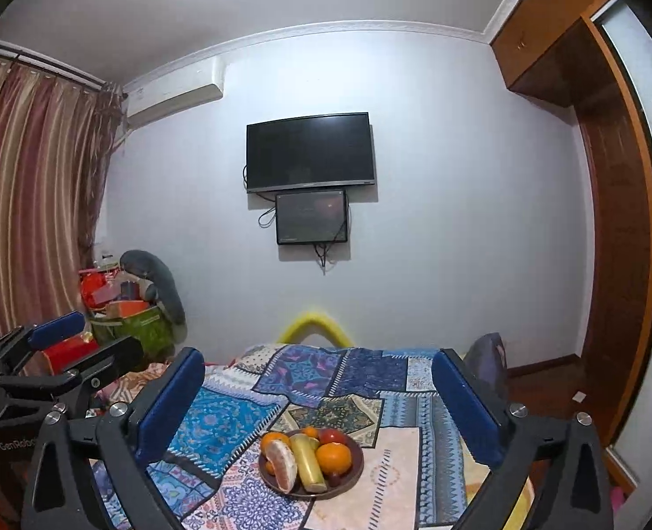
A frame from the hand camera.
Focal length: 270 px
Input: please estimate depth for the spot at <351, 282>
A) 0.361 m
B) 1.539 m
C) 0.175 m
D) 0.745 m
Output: B) 1.539 m
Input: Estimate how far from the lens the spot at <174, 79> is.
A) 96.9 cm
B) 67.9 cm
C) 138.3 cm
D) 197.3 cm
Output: C) 138.3 cm
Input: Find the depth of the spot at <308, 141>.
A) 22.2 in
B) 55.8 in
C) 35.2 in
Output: B) 55.8 in
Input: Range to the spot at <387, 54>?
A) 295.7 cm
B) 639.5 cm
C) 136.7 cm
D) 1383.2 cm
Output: C) 136.7 cm
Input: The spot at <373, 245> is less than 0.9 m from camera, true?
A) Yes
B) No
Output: B) No
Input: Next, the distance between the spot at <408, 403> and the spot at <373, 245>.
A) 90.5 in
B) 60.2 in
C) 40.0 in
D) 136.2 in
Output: C) 40.0 in
